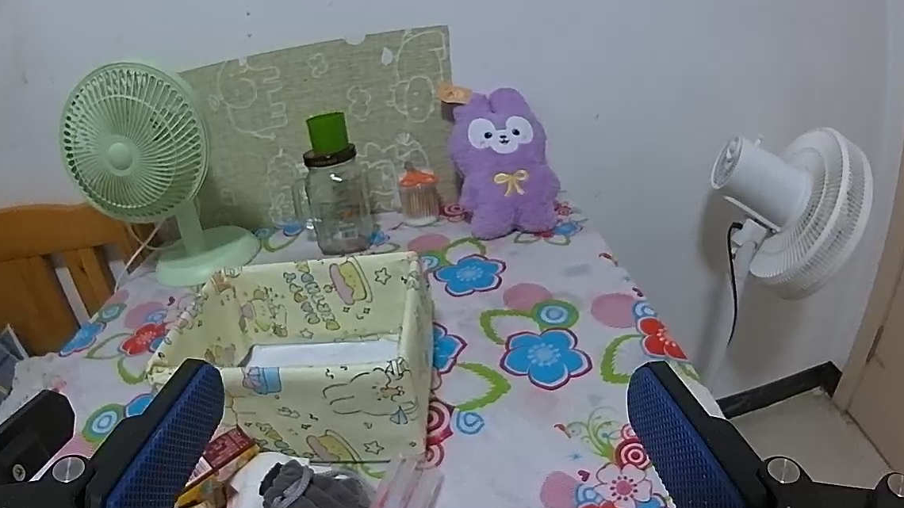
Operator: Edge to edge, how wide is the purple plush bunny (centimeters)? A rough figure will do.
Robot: approx. 12cm
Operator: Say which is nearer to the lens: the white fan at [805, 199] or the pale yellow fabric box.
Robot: the pale yellow fabric box
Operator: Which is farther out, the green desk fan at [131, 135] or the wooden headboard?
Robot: the wooden headboard
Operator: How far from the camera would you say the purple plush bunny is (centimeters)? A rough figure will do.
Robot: approx. 66cm
